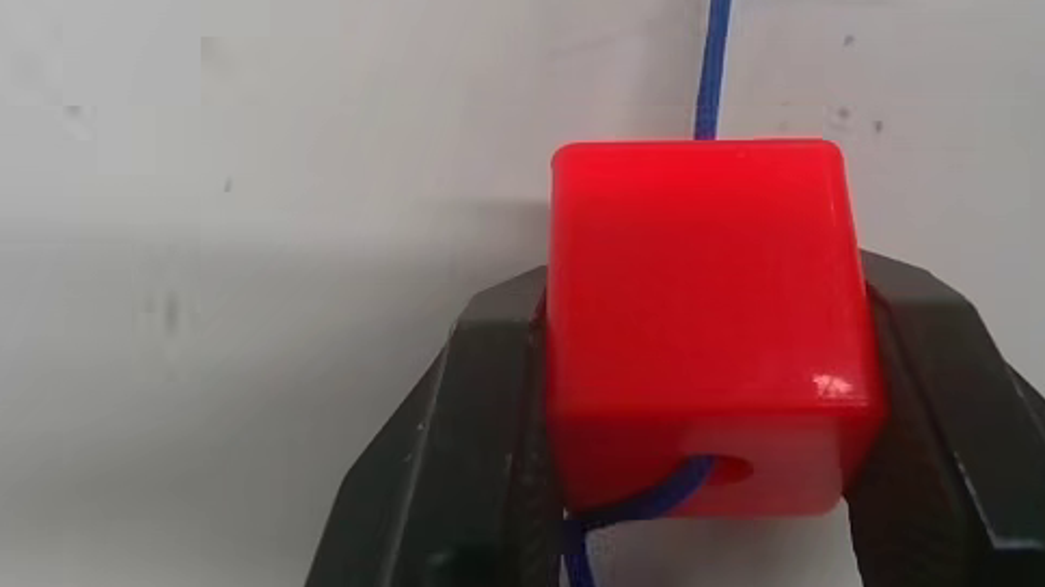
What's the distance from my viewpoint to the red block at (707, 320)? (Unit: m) 0.075 m
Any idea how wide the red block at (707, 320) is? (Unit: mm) 29 mm
